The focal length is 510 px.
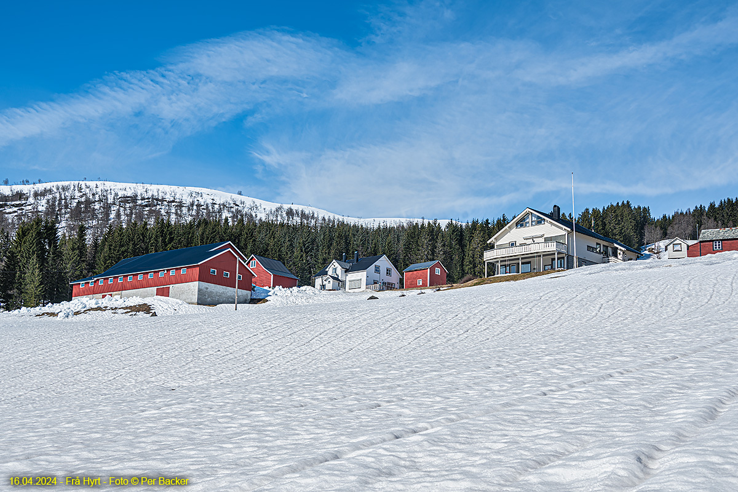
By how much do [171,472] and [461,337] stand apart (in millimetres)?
16246

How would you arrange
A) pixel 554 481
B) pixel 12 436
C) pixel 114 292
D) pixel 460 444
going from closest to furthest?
1. pixel 554 481
2. pixel 460 444
3. pixel 12 436
4. pixel 114 292

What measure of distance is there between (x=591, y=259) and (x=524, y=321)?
135ft

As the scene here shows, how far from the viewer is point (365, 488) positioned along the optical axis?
564cm

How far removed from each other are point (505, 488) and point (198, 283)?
49446 mm

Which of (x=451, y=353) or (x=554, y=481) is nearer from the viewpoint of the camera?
(x=554, y=481)

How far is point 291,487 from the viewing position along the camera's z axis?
579 cm

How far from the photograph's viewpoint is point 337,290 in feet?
257

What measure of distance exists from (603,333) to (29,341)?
93.9 ft

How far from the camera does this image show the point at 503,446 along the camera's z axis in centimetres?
694

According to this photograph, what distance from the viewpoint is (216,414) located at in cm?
1040

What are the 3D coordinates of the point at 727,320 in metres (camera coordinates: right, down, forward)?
(14.31, 2.98, 20.38)

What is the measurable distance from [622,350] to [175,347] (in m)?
18.4

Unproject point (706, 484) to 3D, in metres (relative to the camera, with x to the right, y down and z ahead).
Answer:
(3.26, 2.31, 4.92)

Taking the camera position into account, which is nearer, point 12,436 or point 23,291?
point 12,436

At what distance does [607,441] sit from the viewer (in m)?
6.74

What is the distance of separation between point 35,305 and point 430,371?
229 feet

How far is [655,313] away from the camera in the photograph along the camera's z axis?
78.4 ft

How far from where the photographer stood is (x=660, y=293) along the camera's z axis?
2959 centimetres

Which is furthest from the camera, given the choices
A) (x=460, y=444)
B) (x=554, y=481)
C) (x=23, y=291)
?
(x=23, y=291)

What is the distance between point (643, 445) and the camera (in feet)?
20.7

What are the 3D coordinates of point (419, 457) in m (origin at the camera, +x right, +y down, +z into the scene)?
(0.66, 2.77, 6.67)

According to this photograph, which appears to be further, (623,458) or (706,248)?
(706,248)
